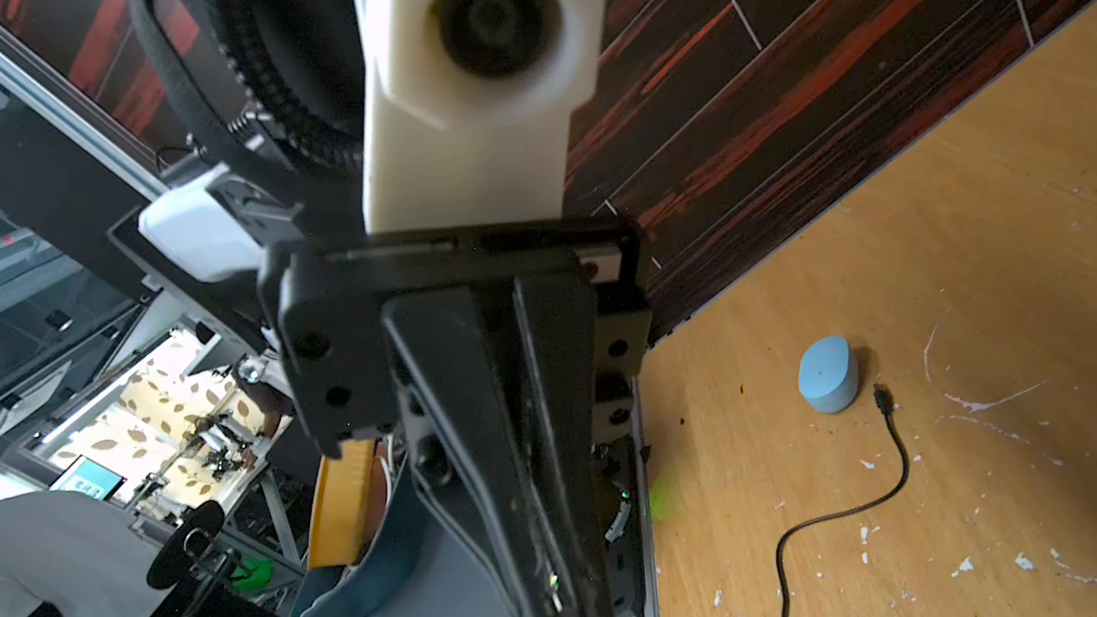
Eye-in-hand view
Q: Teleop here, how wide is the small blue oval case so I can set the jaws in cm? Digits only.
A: 4.2
